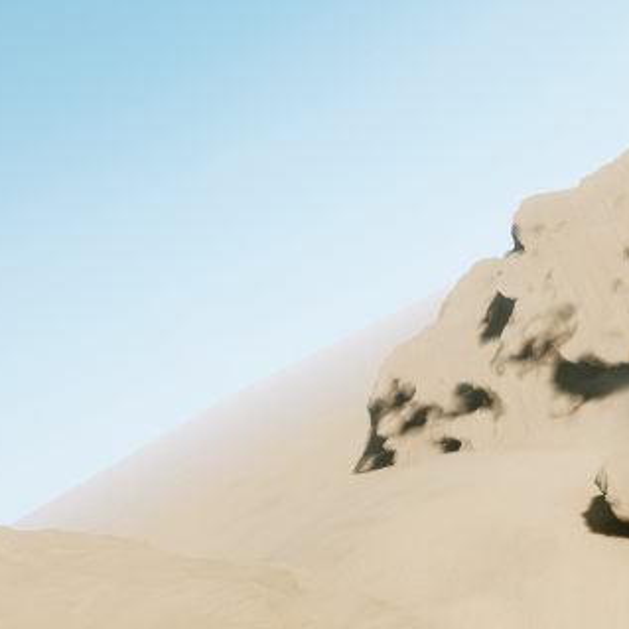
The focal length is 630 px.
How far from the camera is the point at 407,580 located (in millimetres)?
42138

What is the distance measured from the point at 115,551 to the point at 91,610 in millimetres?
7295

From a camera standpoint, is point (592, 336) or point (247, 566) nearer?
point (247, 566)

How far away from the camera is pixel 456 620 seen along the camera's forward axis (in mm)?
34978

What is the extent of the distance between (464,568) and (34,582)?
25.6 metres

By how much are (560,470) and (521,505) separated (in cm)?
872

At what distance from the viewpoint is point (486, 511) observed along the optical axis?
159 ft

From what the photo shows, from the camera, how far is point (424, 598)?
128ft

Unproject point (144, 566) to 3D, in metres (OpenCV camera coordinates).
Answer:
(-7.69, 12.19, 31.91)

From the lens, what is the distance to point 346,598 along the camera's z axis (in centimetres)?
3950

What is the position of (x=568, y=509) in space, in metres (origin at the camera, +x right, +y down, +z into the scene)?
(19.16, 14.69, 44.05)

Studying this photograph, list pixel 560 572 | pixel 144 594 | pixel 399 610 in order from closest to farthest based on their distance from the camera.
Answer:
pixel 144 594, pixel 560 572, pixel 399 610

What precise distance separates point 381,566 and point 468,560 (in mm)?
7292

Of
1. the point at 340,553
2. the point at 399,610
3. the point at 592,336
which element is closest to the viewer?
the point at 399,610

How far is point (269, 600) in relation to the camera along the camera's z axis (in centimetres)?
2732

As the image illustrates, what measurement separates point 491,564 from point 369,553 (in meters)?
12.5

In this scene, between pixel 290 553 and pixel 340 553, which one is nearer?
pixel 340 553

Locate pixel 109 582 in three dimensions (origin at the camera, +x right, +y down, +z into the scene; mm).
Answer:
(-8020, 11096, 27599)

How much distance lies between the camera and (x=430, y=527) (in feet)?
162

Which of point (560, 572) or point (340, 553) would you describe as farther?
point (340, 553)

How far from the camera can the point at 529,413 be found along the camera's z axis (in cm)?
7457

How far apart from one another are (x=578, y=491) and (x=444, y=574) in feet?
46.4

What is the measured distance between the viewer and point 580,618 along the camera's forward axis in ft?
104
